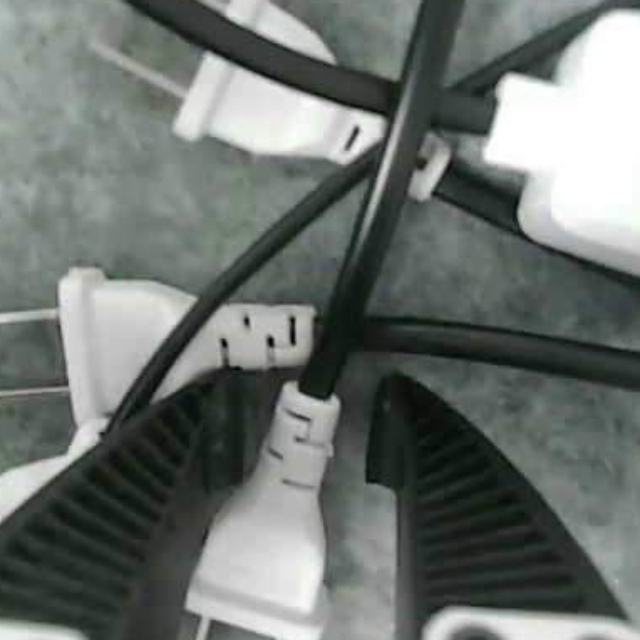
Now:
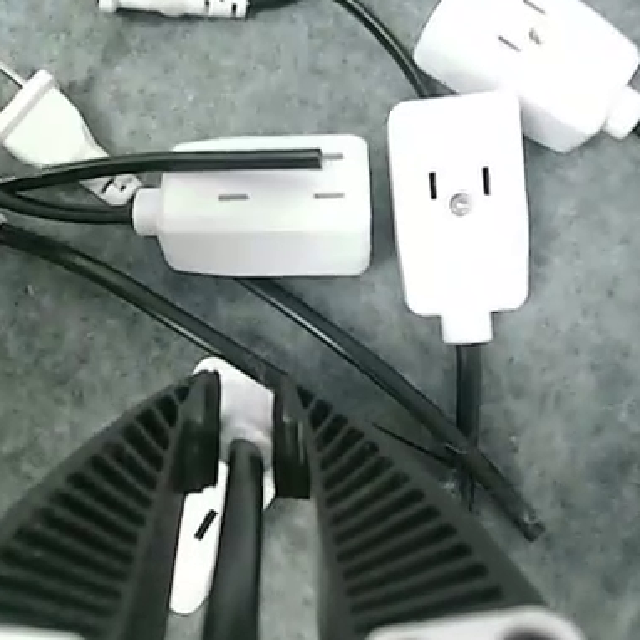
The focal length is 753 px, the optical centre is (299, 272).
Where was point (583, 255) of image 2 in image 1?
out of view
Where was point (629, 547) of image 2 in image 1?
out of view
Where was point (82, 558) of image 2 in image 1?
on the gripper
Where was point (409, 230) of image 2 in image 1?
out of view
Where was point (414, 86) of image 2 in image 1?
out of view
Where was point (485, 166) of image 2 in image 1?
out of view
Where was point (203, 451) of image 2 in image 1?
on the gripper
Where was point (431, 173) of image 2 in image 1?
out of view
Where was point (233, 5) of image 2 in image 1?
out of view
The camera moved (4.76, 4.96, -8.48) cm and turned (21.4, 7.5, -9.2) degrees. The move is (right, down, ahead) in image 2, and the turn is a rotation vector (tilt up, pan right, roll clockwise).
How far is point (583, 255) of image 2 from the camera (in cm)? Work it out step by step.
In image 1: out of view, so can't triangulate
Depth by eye: about 19.3 cm
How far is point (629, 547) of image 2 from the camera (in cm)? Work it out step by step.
In image 1: out of view, so can't triangulate
Depth by eye: about 17.8 cm
